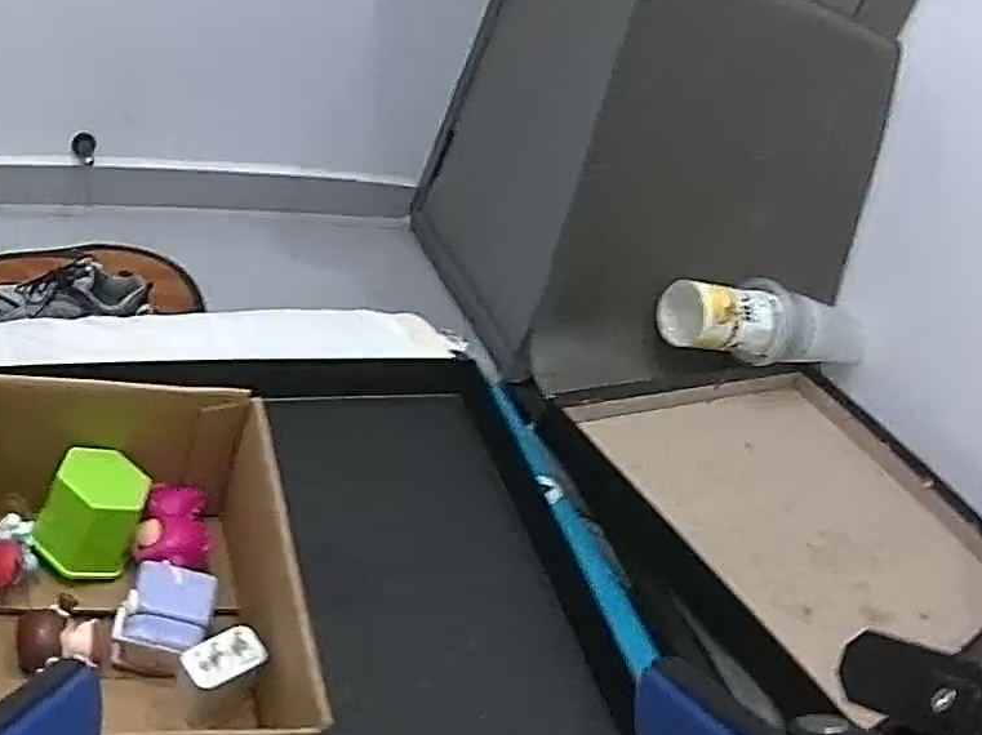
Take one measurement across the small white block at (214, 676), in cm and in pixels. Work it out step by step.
Real span ≈ 4.7 cm
Edge pixels: (178, 695), (266, 651)
Apparent span = sqrt((266 - 178)^2 + (695 - 651)^2) = 98 px
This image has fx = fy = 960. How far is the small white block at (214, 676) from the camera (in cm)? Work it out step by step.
Depth = focal length * real span / apparent span = 960 * 4.7 / 98 = 46.0 cm
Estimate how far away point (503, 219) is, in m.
1.598
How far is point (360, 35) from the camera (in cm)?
155.7
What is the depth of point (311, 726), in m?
0.391
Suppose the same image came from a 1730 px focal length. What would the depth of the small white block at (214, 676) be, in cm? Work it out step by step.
Depth = focal length * real span / apparent span = 1730 * 4.7 / 98 = 83.0 cm
